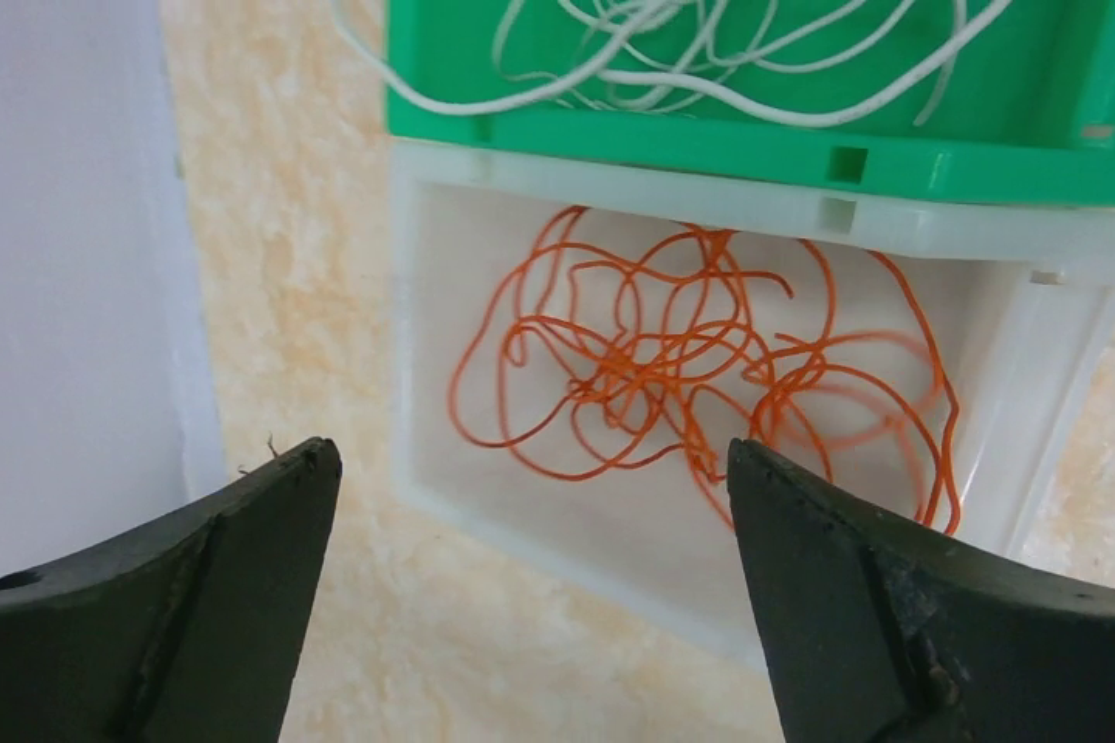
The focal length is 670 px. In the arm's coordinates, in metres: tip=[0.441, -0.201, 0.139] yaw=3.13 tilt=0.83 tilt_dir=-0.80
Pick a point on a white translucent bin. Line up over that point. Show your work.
White translucent bin: at (1019, 271)
Where the gripper would land: (726, 350)
Gap right in the image ≈ 0.079 m
Gap up in the image ≈ 0.041 m
Image right, in the arm's axes = (cos(yaw), sin(yaw)) = (cos(3.13), sin(3.13)) = (-1.000, 0.012)
Image up, in the arm's axes = (-sin(yaw), cos(yaw)) = (-0.012, -1.000)
Move = gap right × image right + gap up × image up = 0.079 × (-1.000, 0.012) + 0.041 × (-0.012, -1.000) = (-0.079, -0.040) m
Goal = tip + move = (0.441, -0.201) + (-0.079, -0.040) = (0.362, -0.241) m
Distance to move = √((-0.079)² + (-0.040)²) = 0.089 m
Lined up before the move (within 0.02 m)? 0.089 ≥ 0.02, so no
